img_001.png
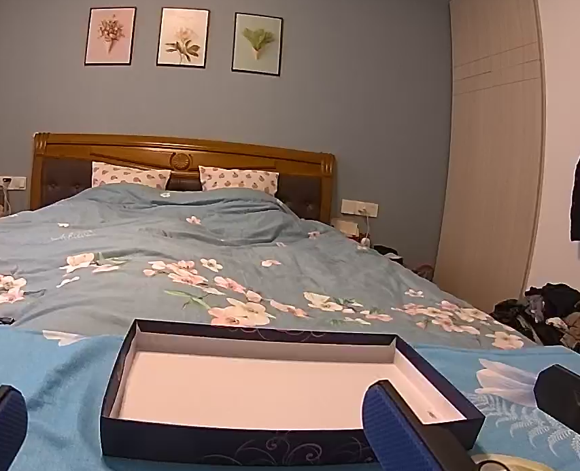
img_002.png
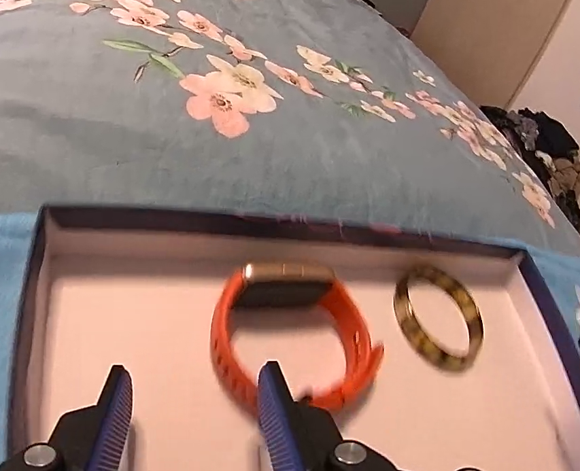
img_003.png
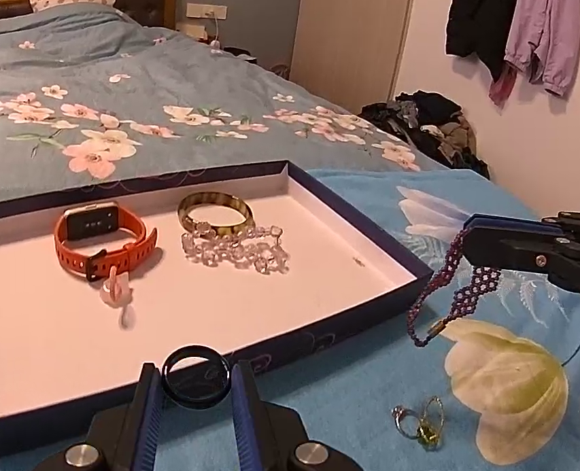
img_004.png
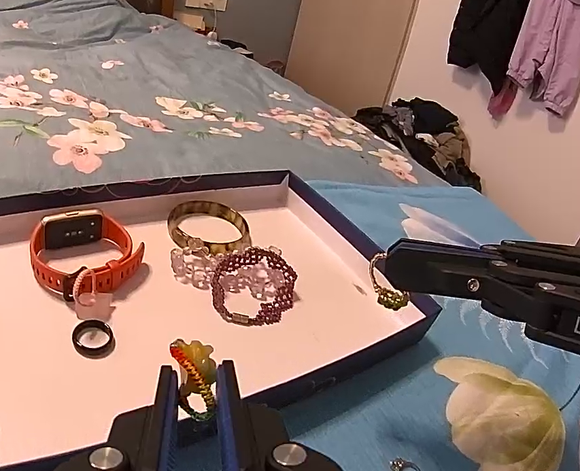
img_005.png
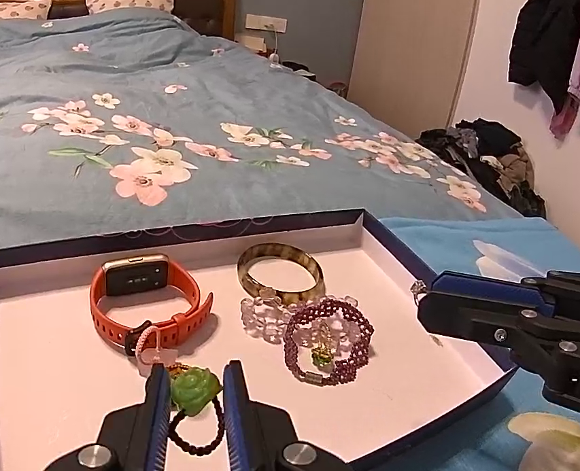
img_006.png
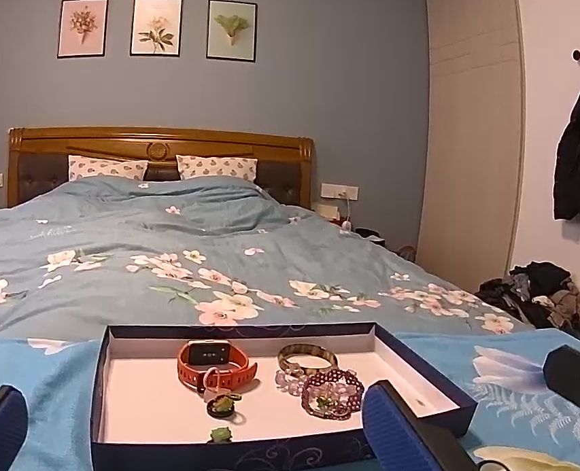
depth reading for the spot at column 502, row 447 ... 0.29 m
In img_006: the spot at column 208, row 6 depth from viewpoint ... 2.25 m
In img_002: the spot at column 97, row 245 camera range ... 0.15 m
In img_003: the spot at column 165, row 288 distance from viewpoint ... 0.26 m
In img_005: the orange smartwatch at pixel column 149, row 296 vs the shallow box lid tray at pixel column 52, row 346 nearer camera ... the shallow box lid tray
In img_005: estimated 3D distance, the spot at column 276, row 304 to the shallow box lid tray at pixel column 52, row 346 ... 0.14 m
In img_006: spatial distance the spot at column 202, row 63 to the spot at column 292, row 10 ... 0.68 m
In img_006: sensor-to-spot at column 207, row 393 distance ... 0.33 m
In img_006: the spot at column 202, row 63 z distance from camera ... 2.31 m
